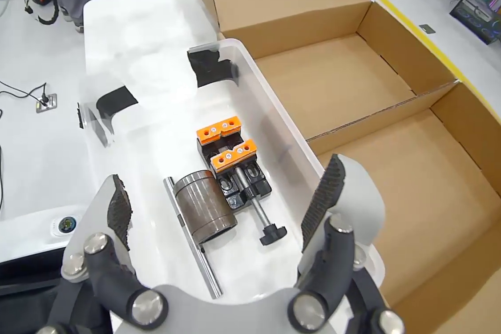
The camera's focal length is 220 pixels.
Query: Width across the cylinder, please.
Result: about 50 mm
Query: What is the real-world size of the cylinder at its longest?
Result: about 72 mm
